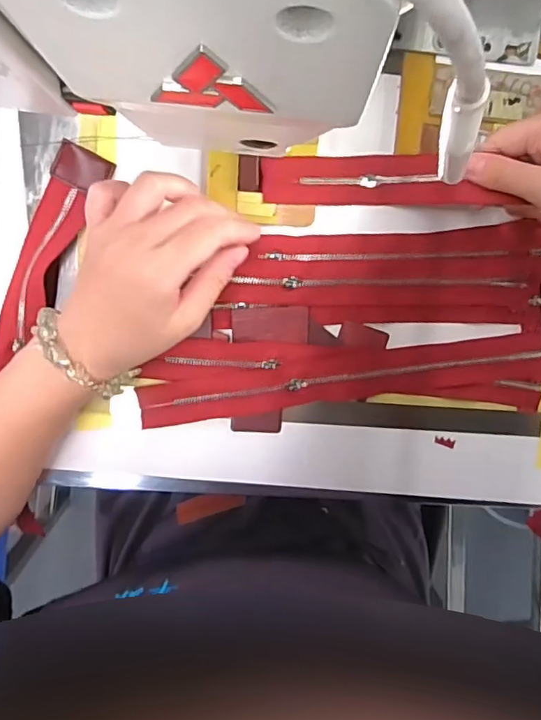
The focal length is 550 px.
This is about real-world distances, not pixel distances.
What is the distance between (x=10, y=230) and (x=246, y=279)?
0.156 metres

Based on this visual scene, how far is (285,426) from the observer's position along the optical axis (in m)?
0.403

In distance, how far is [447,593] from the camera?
106.2cm

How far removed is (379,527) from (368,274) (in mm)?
268

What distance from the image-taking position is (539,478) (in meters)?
0.411

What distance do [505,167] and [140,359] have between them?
23.7cm

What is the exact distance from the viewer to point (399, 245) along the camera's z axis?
371 millimetres

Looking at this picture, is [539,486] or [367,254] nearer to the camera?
[367,254]

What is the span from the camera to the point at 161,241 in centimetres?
28.1

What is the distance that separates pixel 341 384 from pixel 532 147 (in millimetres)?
188

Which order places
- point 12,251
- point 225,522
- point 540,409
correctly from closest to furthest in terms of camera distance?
point 12,251, point 540,409, point 225,522

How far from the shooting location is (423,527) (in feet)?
1.903

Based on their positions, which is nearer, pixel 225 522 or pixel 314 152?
pixel 314 152

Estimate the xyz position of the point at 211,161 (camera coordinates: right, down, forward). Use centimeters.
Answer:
(-3.8, -12.8, 35.3)

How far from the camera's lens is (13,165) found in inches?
13.85

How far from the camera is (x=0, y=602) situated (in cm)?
36.5

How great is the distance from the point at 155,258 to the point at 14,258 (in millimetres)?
136

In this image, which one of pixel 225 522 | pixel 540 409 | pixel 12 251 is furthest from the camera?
pixel 225 522

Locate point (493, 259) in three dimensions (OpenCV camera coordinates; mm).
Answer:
(157, -71, 382)

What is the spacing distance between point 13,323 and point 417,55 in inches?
12.45

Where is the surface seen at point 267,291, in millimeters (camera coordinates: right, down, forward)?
(-2, -46, 370)

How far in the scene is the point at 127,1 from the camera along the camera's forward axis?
127 millimetres

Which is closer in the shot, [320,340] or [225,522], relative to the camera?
[320,340]
